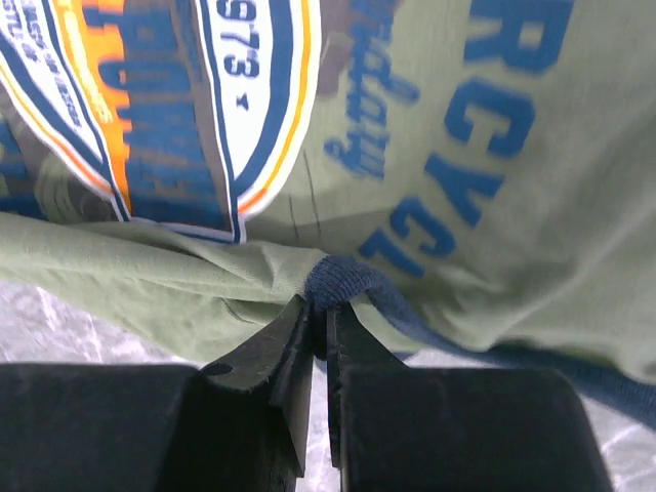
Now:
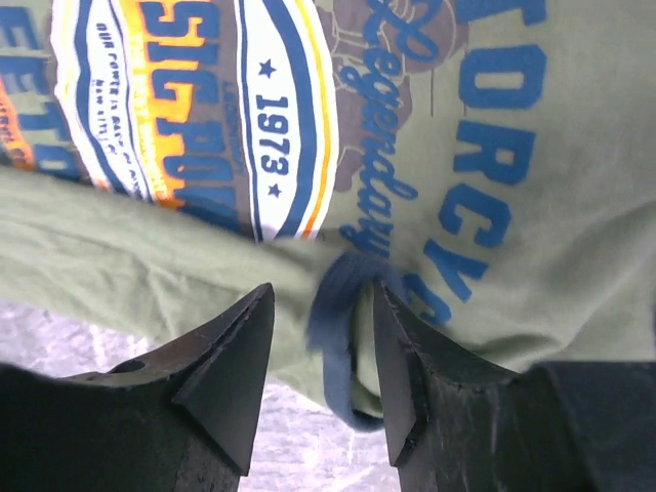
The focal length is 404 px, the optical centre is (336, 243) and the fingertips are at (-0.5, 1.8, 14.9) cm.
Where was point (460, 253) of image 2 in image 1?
[470, 167]
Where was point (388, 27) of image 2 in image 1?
out of view
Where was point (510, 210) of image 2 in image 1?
[535, 107]
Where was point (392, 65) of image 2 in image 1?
out of view
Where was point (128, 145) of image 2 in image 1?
[50, 45]
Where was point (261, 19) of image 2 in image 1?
out of view
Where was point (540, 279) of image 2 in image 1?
[566, 191]
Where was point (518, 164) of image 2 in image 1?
[548, 43]
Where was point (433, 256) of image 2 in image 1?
[436, 173]
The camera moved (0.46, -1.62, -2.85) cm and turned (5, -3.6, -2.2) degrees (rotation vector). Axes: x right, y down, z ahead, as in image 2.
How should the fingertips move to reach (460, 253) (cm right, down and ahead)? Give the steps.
Match in image 1: (470, 167)
Lens distortion: small
With the camera's turn undone = (470, 167) rotated by (-5, 3.6, 2.2) degrees = (499, 207)
Shift in y = 207 - 253 = -46 px
Pixels from centre = 207 - 243 = -36 px
Depth = (focal length * move down - pixels from centre * move ahead) / shift = (404 * (-1.62) - (-36) * (-2.85)) / (-46) = (-654.48 - 102.6) / (-46) = -757.08 / (-46) = 16.5 cm
Right of the camera = (x - centre x) * depth / focal length = (460 - 336) * 16.5 / 404 = 5.1 cm
Down from the camera = (y - centre y) * depth / focal length = (253 - 243) * 16.5 / 404 = 0.4 cm
Offset = (right, down, depth) - fingertips = (5.1, 0.4, 16.5) - (-0.5, 1.8, 14.9) = (5.6, -1.4, 1.6) cm
Between the fingers? no
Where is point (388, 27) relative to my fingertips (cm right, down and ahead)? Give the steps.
Match in image 1: out of view, so can't triangulate
Depth ≈ 13.8 cm
Right of the camera = (x - centre x) * depth / focal length = (388 - 336) * 13.8 / 404 = 1.8 cm
Down from the camera = (y - centre y) * depth / focal length = (27 - 243) * 13.8 / 404 = -7.4 cm
Offset = (right, down, depth) - fingertips = (1.8, -7.4, 13.8) - (-0.5, 1.8, 14.9) = (2.3, -9.2, -1.1) cm
Between the fingers? no
